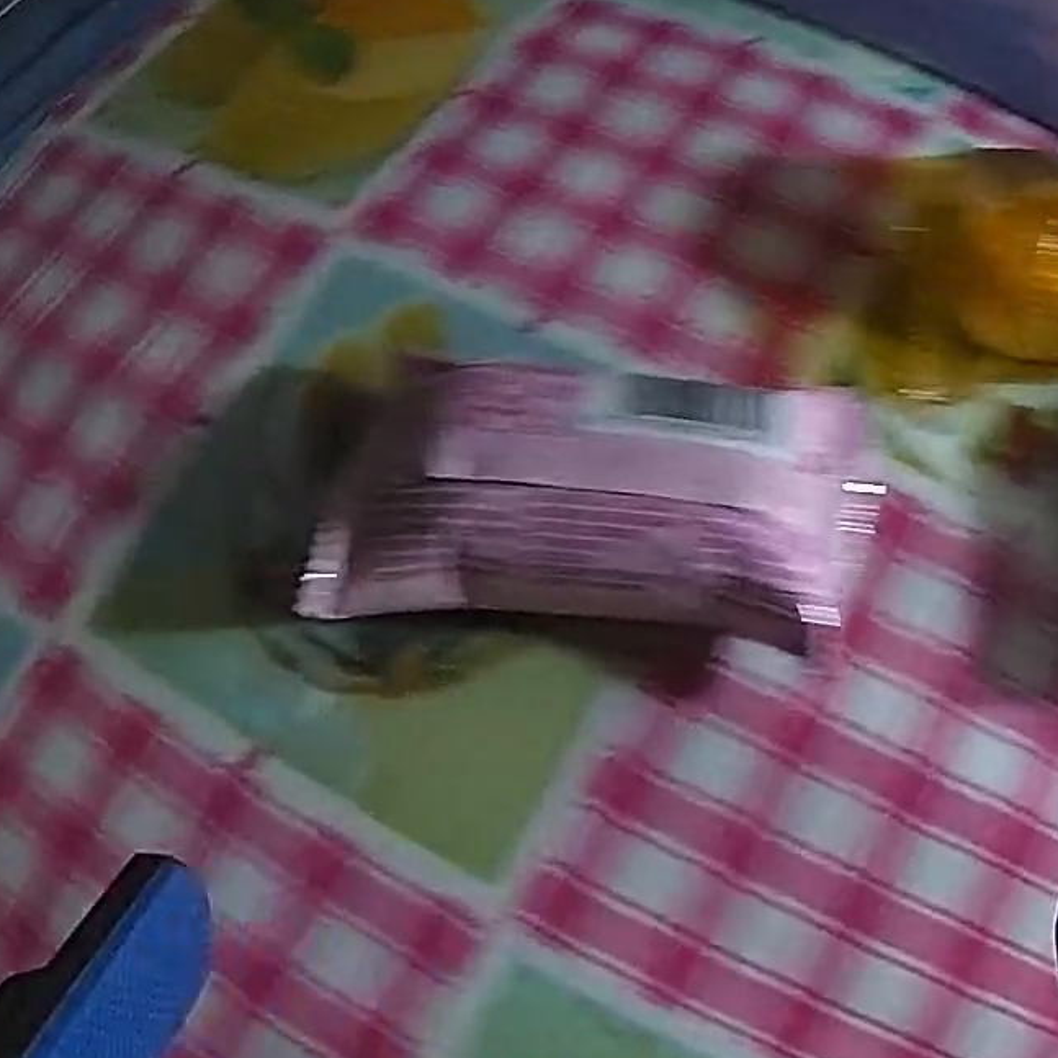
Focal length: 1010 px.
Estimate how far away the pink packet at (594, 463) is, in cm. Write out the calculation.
True size ≈ 4.7 cm
Edge pixels: (584, 615), (601, 373)
Apparent size = √((601 - 584)² + (615 - 373)²) = 243 px
Depth = focal length · true size / apparent size = 1010 · 4.7 / 243 = 19.5 cm
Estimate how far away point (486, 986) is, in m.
0.184
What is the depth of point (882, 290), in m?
0.244
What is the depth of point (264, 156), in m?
0.259
